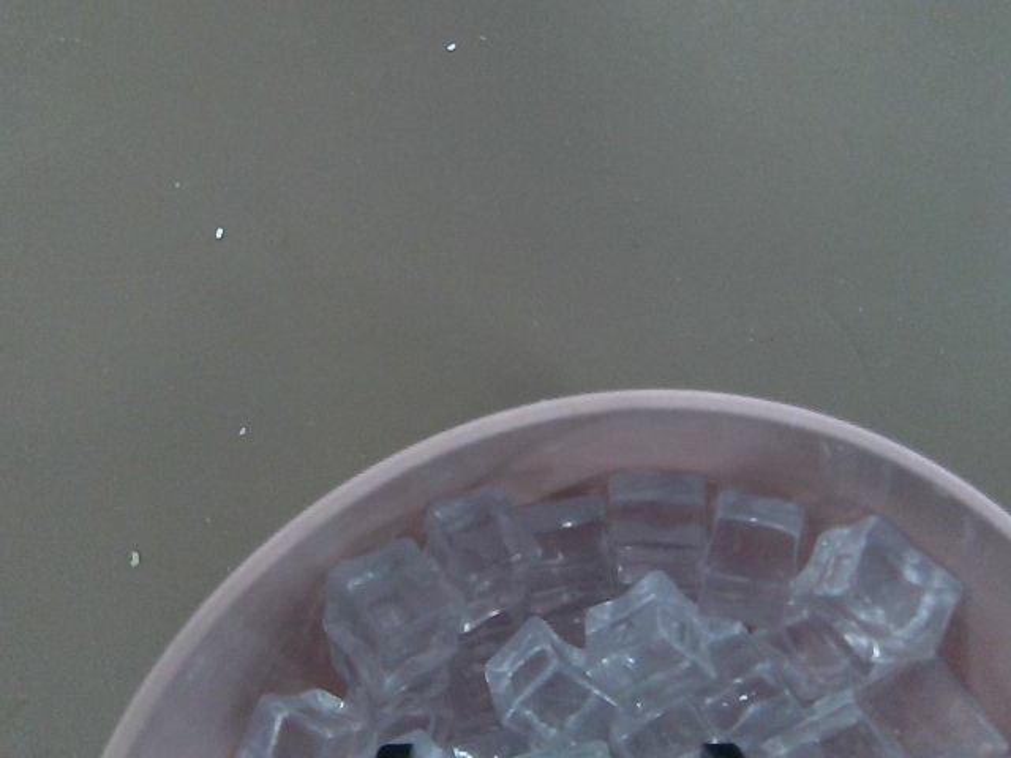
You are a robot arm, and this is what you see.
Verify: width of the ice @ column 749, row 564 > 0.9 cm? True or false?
true
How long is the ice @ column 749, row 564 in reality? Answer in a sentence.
I'd guess 2.9 cm.
